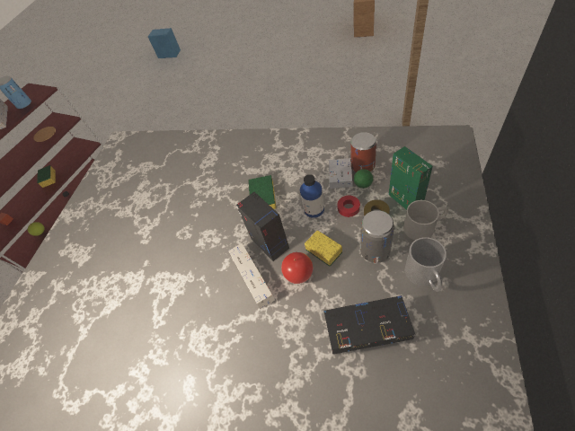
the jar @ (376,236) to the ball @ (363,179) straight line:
25.9 cm
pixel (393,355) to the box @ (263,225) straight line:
41.0 cm
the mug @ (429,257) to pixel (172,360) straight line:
67.9 cm
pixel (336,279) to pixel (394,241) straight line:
19.2 cm
